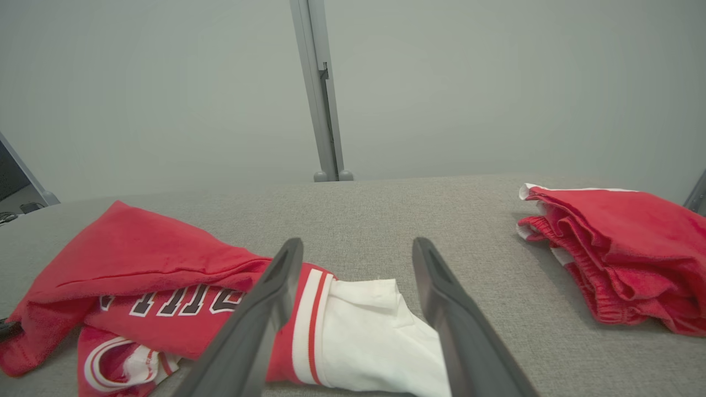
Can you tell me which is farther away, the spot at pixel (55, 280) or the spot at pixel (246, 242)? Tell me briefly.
It would be the spot at pixel (246, 242).
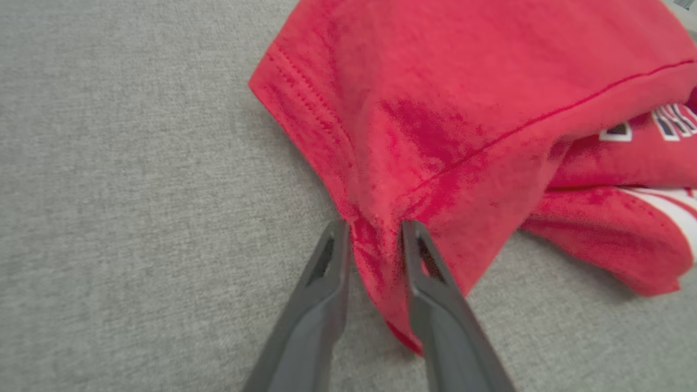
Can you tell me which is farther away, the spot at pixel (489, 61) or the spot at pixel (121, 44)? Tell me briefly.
It would be the spot at pixel (121, 44).
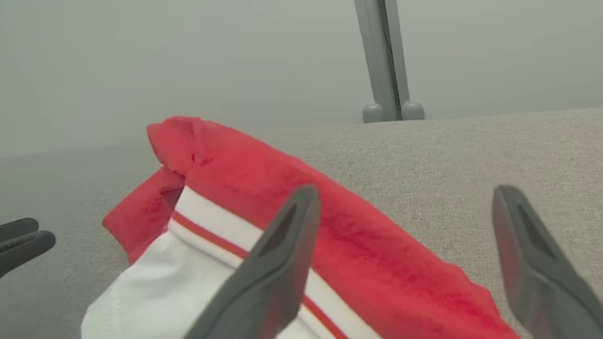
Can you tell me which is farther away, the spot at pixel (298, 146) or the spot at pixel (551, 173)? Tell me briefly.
It would be the spot at pixel (298, 146).
